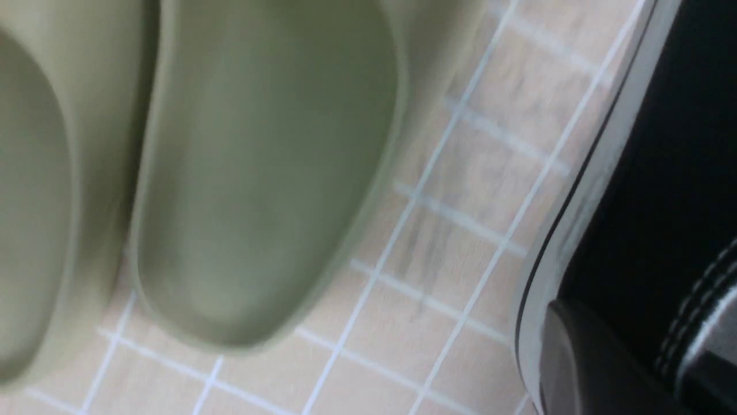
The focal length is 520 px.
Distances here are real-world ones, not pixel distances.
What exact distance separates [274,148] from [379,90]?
52 millimetres

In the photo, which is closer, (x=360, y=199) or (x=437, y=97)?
(x=360, y=199)

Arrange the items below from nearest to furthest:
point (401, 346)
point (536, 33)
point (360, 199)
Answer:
1. point (360, 199)
2. point (536, 33)
3. point (401, 346)

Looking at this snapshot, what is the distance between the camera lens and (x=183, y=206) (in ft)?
0.713

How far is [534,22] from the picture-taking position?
23.3 cm

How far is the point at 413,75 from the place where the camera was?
0.175m

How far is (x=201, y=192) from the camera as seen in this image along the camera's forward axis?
218mm

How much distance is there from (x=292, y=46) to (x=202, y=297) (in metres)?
0.114

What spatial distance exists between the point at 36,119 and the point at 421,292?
183 mm

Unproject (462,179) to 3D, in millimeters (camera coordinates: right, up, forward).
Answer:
(39, 18, 246)

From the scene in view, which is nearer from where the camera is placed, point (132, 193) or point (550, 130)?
point (132, 193)

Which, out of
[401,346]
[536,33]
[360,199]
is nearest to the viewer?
[360,199]

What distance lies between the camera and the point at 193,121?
206 mm

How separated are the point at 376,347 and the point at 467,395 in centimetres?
5.3

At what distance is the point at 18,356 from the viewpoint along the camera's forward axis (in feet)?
0.744

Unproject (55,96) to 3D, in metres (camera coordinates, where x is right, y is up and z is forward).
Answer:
(-0.098, 0.036, 0.159)

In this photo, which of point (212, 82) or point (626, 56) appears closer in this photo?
point (212, 82)

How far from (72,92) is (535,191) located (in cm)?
19.2

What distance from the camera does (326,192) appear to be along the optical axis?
8.75 inches

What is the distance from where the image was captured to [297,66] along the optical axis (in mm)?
215

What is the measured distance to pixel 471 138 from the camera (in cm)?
24.2

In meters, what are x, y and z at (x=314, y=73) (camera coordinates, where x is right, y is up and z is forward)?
(-0.027, 0.059, 0.217)

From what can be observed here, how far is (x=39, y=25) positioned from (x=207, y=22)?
0.185ft
